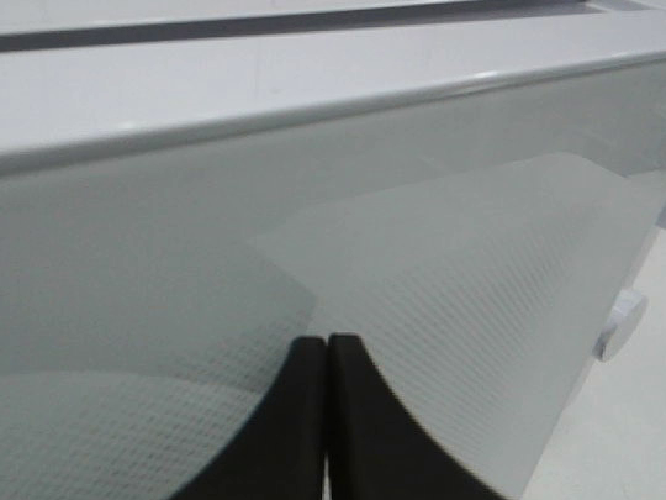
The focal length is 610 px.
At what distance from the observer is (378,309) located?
0.132 metres

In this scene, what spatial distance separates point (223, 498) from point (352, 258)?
5.8 cm

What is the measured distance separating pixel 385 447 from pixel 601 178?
120 mm

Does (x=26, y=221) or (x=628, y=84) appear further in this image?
(x=628, y=84)

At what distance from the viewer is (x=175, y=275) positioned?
9.4 cm

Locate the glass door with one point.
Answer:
[449, 235]

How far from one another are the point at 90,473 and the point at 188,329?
1.16 inches

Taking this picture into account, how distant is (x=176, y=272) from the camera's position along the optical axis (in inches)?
3.71

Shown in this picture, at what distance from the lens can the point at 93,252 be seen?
0.084 metres

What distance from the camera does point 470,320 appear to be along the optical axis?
0.532 ft

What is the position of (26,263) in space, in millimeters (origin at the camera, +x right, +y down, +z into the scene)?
(-40, 2, 79)

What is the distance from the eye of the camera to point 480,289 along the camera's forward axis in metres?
0.157

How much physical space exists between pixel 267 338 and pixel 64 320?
0.125 ft

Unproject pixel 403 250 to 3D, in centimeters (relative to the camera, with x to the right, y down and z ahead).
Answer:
(1.5, 0.0, 12.8)

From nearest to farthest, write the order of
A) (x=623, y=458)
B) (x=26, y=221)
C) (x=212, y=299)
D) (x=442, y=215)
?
(x=26, y=221) → (x=212, y=299) → (x=442, y=215) → (x=623, y=458)

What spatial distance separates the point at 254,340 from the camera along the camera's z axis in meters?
0.112

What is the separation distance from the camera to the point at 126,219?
85 mm

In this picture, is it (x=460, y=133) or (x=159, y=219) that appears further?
(x=460, y=133)
